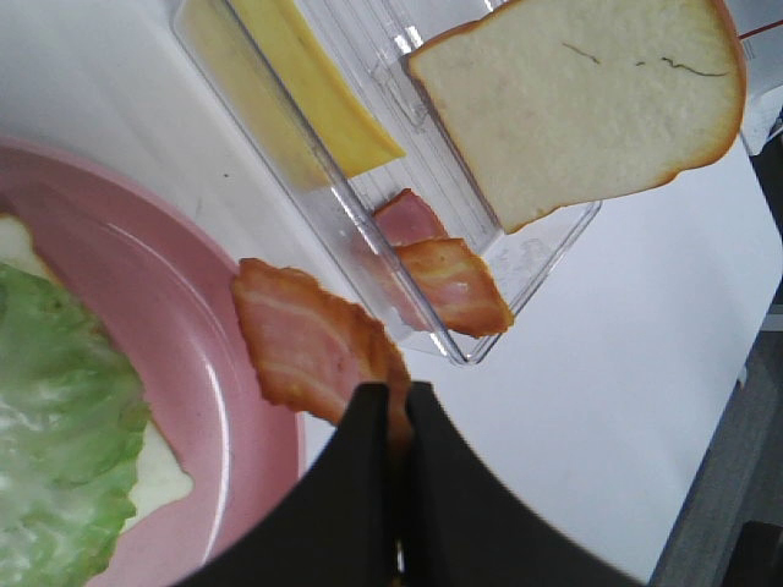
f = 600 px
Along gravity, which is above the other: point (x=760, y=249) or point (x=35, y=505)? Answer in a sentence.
Point (x=35, y=505) is higher.
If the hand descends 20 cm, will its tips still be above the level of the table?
no
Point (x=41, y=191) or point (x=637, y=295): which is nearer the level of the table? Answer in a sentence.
It's point (x=637, y=295).
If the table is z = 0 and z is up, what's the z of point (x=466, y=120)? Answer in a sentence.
Its height is 2.0 cm.
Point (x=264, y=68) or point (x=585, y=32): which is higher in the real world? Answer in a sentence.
It's point (x=585, y=32).
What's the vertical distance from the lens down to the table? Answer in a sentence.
It's 23.5 cm up.
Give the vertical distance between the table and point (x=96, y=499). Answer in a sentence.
It's 2.9 cm up.
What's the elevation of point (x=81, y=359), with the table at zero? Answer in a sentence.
It's 3.2 cm up.
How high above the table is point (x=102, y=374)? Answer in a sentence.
Its height is 3.2 cm.
